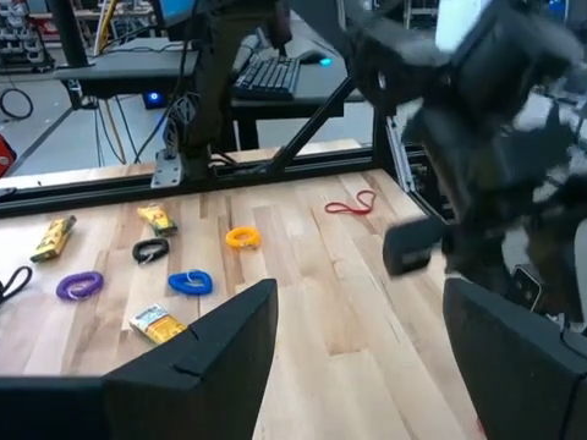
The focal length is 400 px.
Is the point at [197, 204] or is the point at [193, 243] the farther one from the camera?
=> point at [197, 204]
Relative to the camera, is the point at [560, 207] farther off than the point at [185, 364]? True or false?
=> true
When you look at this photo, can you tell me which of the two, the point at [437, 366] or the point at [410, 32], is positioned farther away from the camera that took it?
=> point at [437, 366]
